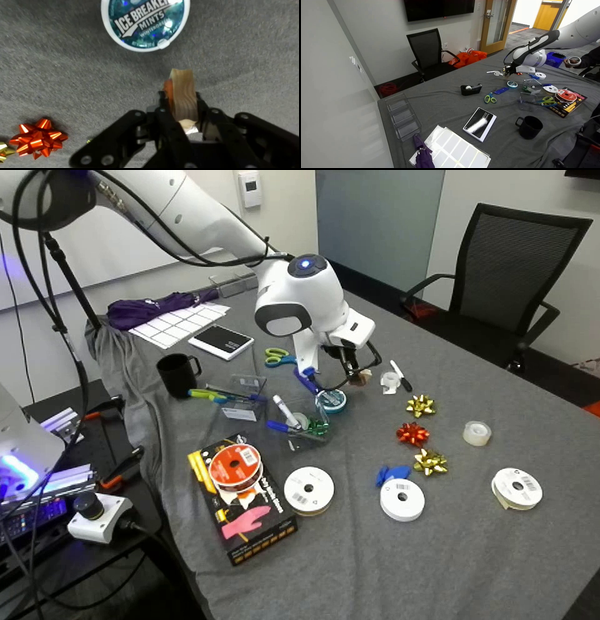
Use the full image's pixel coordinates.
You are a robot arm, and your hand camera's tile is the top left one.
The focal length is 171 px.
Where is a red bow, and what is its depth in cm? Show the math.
Position in the image: (38, 138)
Opposite edges: (24, 155), (51, 123)
Span in pixels = sqrt((51 - 24)^2 + (155 - 123)^2) = 42 px
Physical span: about 5.6 cm
Distance = focal length * physical span / span in pixels = 171 * 5.6 / 42 = 22.8 cm
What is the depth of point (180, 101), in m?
0.150
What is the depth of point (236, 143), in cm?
8.7
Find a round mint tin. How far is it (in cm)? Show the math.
Position in the image: (146, 23)
Opposite edges: (104, 26), (184, 26)
Span in pixels = 184 - 104 = 80 px
Physical span: about 7.6 cm
Distance = focal length * physical span / span in pixels = 171 * 7.6 / 80 = 16.2 cm
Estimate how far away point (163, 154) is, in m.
0.086
